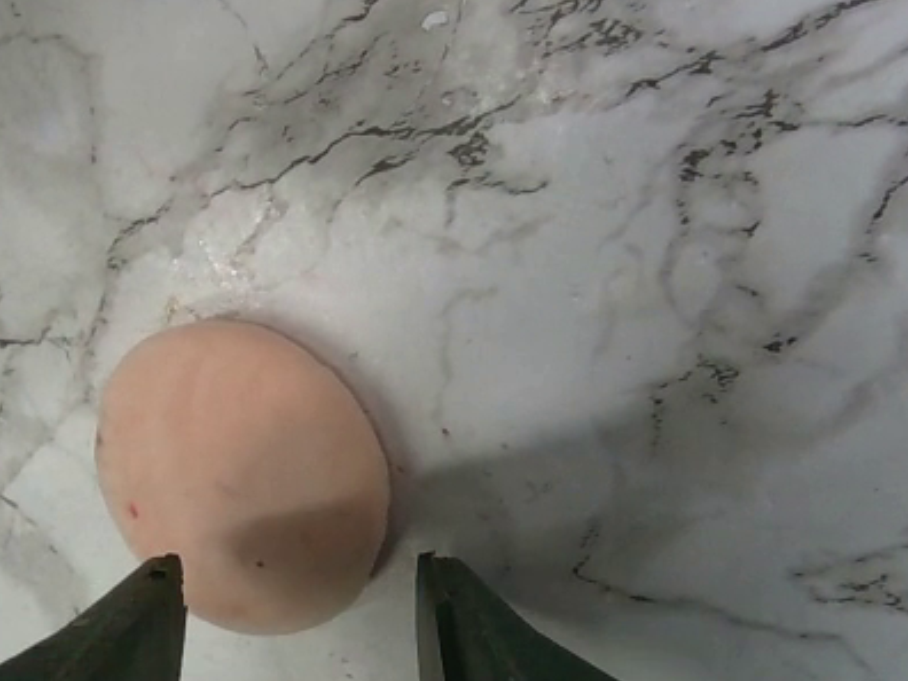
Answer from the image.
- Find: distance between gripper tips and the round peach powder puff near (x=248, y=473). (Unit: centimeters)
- 2.0 cm
